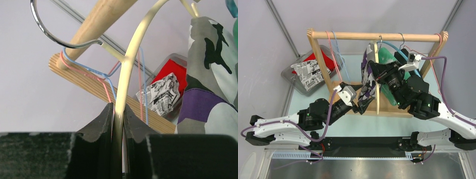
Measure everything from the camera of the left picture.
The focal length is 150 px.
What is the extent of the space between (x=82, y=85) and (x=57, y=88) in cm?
41.1

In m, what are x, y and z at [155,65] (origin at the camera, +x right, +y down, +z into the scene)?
(0.235, -0.154, 1.003)

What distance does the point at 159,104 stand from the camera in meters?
0.672

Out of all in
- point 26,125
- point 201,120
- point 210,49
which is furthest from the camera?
point 26,125

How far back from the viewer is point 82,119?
783 mm

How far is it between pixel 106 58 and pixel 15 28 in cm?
47.1

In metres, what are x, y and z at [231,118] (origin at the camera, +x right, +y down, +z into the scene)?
(0.133, 0.034, 0.179)

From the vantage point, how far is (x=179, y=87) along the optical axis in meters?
0.681

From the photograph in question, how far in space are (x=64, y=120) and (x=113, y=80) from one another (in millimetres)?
359

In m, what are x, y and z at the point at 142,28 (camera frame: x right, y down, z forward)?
(0.021, -0.054, 0.137)

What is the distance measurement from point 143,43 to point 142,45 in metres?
0.016

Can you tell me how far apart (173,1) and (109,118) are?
66.0 centimetres

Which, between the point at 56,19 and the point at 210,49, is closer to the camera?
the point at 210,49

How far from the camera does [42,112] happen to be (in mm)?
689

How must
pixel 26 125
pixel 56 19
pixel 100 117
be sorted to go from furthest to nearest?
pixel 56 19 > pixel 26 125 > pixel 100 117

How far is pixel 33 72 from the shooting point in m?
0.693

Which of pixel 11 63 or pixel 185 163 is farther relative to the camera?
pixel 11 63

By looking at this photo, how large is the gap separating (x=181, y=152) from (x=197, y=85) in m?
0.185

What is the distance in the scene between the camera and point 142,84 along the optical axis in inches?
41.07

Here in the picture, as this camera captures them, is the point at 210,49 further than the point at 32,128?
No

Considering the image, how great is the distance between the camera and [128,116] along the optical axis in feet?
0.353

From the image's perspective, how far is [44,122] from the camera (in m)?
0.687

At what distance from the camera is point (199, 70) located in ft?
0.664
